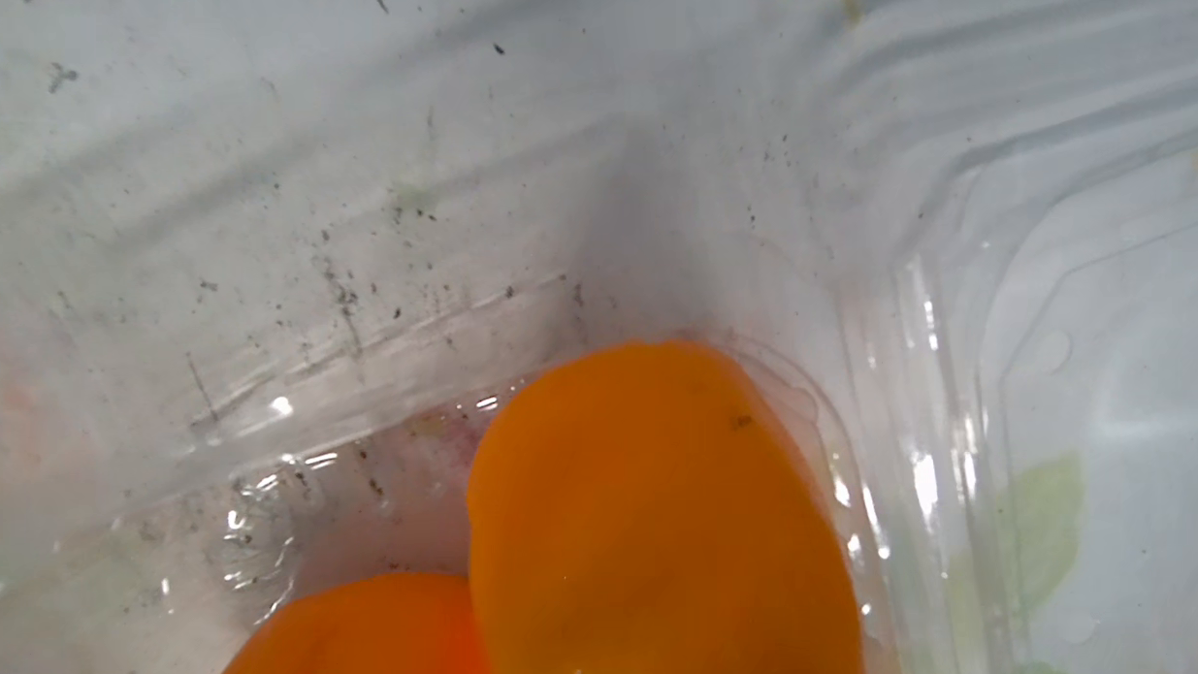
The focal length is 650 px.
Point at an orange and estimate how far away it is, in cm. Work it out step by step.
Pixel: (664, 599)
Edges: (486, 649), (836, 541)
Size in pixels = √((836 - 486)² + (649 - 541)²) = 366 px
Real size ≈ 5.2 cm
Distance from the camera = focal length · real size / size in pixels = 650 · 5.2 / 366 = 9.2 cm
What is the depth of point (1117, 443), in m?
0.164
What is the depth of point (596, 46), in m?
0.130
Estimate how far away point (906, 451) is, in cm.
15.9
